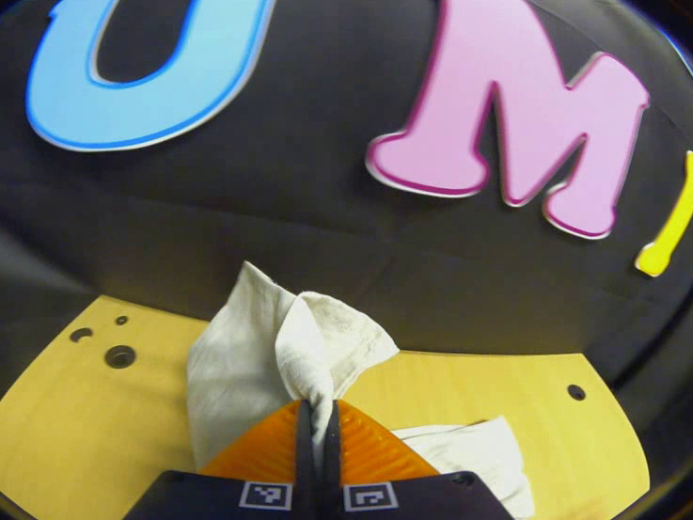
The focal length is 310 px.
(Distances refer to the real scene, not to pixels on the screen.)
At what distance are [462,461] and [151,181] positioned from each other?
0.509 metres

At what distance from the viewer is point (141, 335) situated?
0.386m

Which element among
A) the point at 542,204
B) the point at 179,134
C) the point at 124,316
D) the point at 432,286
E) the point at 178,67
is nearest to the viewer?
the point at 178,67

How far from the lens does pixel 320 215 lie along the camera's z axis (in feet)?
0.929

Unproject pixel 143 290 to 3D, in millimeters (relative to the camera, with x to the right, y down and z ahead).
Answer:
(-312, 50, 385)

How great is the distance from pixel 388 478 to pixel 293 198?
0.254 m

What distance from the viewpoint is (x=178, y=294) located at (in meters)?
0.386

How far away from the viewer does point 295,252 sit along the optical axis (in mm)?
318

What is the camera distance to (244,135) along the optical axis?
22.6 centimetres

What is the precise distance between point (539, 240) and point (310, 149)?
0.270 meters

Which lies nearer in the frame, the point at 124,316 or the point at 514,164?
the point at 514,164

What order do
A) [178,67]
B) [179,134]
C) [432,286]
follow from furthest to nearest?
1. [432,286]
2. [179,134]
3. [178,67]

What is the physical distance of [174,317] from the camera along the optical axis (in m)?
0.445

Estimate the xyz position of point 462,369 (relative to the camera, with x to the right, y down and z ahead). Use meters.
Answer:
(0.200, 0.207, 0.454)

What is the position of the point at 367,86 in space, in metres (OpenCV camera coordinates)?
(0.019, -0.159, 0.204)

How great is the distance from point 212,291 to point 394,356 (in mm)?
306

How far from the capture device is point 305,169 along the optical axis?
251 millimetres

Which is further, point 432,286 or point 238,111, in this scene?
point 432,286

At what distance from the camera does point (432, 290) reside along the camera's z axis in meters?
0.351

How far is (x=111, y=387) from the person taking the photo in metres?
0.279

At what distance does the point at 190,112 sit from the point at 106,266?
1.017 ft

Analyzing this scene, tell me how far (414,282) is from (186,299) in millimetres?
320

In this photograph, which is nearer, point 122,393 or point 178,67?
point 178,67
